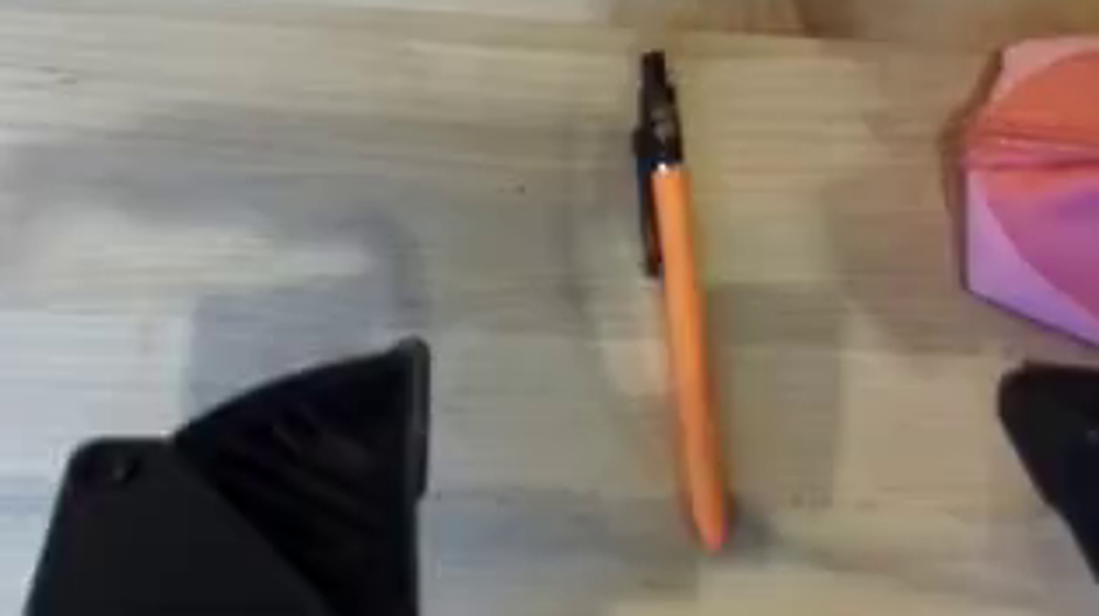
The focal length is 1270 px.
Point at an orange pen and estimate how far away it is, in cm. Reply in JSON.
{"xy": [663, 176], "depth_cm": 36.8}
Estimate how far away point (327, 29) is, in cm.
36.8
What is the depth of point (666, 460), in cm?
38.0
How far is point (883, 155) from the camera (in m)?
0.383
